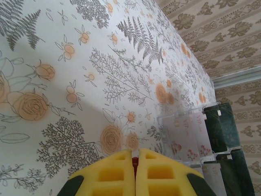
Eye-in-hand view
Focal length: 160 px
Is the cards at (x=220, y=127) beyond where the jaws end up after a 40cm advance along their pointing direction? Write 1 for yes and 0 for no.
0
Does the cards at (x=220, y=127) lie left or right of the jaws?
Right.
